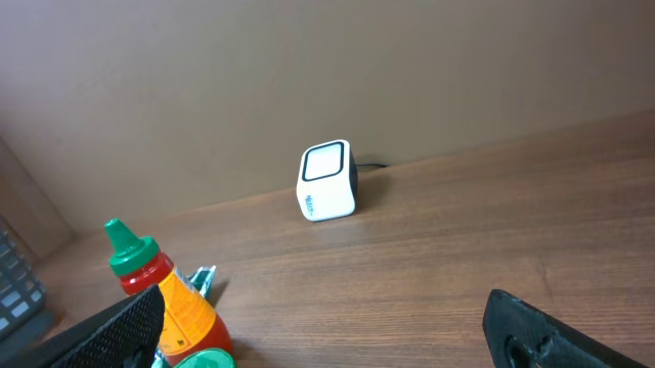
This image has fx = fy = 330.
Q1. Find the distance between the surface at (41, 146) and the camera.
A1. 83.1 centimeters

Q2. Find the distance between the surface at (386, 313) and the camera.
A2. 33.0 centimeters

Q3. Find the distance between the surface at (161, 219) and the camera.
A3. 82.3 centimeters

